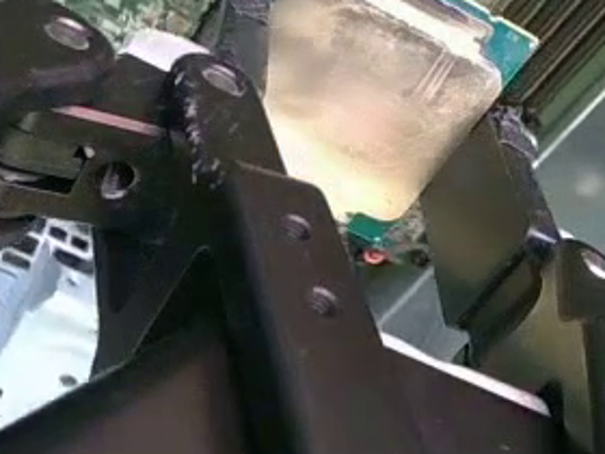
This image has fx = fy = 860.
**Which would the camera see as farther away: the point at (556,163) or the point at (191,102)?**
The point at (556,163)

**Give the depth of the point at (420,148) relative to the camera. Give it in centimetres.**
15 cm

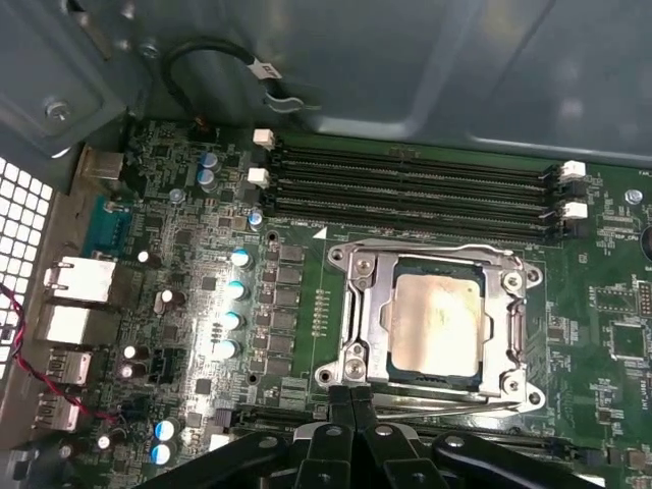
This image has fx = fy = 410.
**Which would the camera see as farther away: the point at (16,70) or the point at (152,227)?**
The point at (152,227)

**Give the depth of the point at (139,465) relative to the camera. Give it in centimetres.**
17 cm

